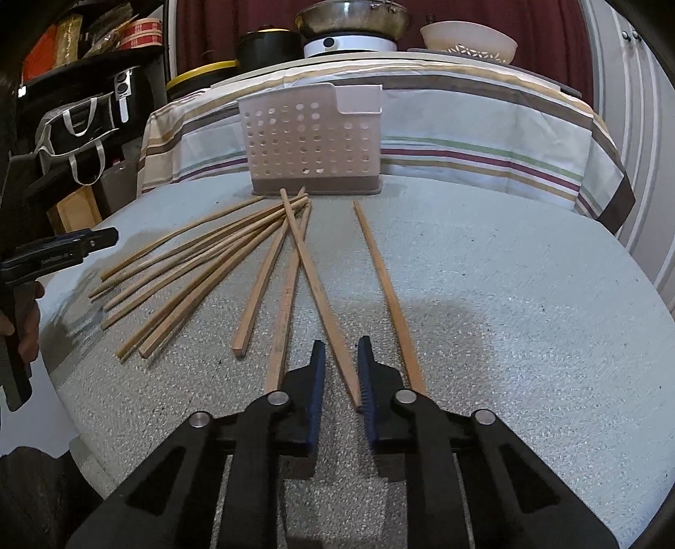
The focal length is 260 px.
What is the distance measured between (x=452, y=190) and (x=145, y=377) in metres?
0.397

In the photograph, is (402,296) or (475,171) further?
(475,171)

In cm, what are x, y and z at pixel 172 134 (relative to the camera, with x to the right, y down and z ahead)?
(-52.6, -47.0, 58.2)

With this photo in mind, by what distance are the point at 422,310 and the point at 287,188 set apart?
26.0 centimetres

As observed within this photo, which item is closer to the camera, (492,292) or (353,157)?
(492,292)

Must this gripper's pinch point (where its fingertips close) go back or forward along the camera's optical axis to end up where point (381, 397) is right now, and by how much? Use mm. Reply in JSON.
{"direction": "back", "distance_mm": 50}

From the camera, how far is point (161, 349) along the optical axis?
13.8cm

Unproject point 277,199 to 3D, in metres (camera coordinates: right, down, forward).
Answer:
(-0.083, -0.113, 0.322)

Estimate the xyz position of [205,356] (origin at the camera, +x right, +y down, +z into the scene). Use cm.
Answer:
(-8.0, 4.2, 13.4)

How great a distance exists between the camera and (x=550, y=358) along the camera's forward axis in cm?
11.3

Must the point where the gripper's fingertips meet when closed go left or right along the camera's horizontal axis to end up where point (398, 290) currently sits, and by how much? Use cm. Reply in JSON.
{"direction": "right", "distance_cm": 3.8}

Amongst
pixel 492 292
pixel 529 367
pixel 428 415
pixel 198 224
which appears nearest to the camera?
pixel 428 415

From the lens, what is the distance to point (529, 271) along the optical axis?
0.583ft

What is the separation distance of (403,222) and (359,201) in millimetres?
73

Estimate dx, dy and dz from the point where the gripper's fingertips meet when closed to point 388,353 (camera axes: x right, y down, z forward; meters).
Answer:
(0.024, 0.000, 0.003)

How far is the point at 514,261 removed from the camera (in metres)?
0.189

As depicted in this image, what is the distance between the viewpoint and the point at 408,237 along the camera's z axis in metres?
0.223

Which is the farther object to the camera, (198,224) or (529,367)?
(198,224)

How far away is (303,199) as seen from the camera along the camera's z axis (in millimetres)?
287

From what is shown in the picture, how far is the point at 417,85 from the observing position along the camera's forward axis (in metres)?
0.345

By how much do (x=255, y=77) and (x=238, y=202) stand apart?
45.3cm

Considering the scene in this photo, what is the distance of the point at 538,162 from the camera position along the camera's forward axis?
1.085 ft

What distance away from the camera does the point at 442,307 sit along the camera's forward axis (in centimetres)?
15.5

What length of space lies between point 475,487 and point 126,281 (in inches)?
12.01

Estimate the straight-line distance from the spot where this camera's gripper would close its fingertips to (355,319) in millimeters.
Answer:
29

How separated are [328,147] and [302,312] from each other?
22.6cm

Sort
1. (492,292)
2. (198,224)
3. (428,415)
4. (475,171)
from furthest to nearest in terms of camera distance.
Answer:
(475,171) > (198,224) > (492,292) > (428,415)
